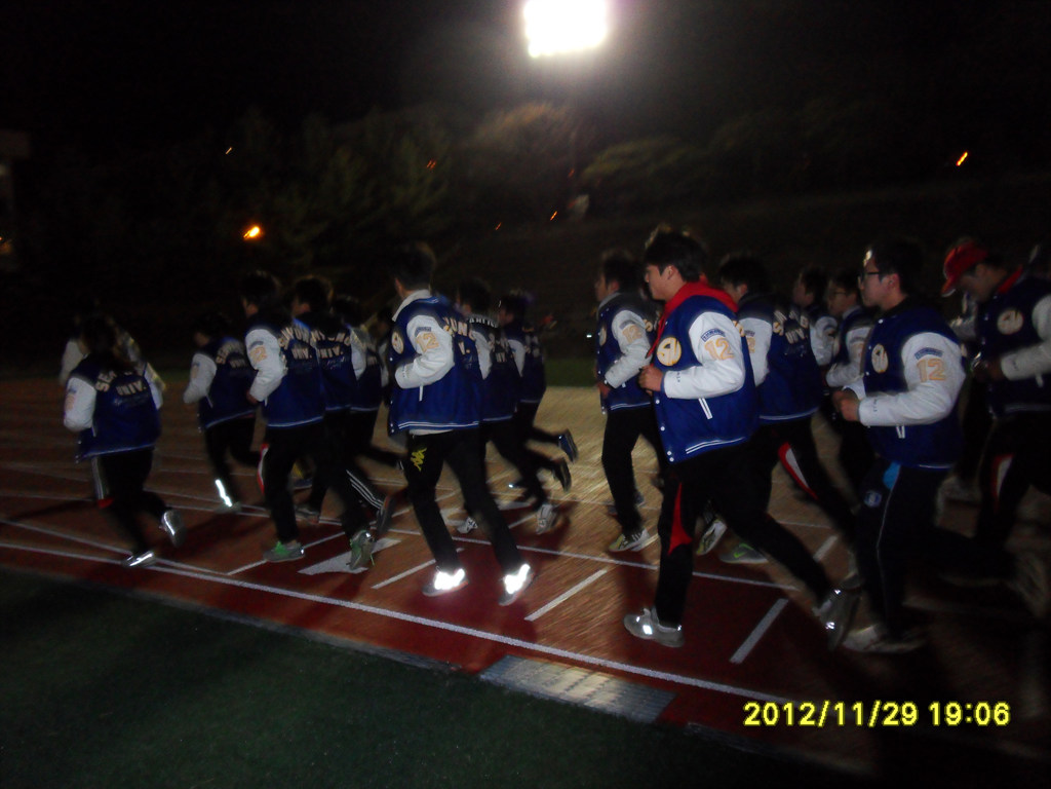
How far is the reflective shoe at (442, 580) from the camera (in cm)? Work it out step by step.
Edges: (424, 586), (466, 583)
Actual size across the line of sight: about 21.0 cm
Apparent size = sqrt((466 - 424)^2 + (586 - 583)^2) = 42 px
Focal length: about 730 px
Depth = focal length * actual size / apparent size = 730 * 21.0 / 42 = 365.0 cm
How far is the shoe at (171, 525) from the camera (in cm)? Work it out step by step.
Edges: (161, 516), (181, 543)
Actual size across the line of sight: about 19.0 cm
Apparent size = sqrt((181 - 161)^2 + (543 - 516)^2) = 34 px
Depth = focal length * actual size / apparent size = 730 * 19.0 / 34 = 407.9 cm
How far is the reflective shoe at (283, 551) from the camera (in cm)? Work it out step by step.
Edges: (264, 553), (303, 550)
Actual size across the line of sight: about 24.2 cm
Apparent size = sqrt((303 - 264)^2 + (553 - 550)^2) = 39 px
Depth = focal length * actual size / apparent size = 730 * 24.2 / 39 = 453.0 cm
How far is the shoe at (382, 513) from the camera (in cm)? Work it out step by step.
Edges: (386, 495), (380, 537)
Actual size across the line of sight: about 25.8 cm
Apparent size = sqrt((386 - 380)^2 + (537 - 495)^2) = 42 px
Depth = focal length * actual size / apparent size = 730 * 25.8 / 42 = 448.4 cm
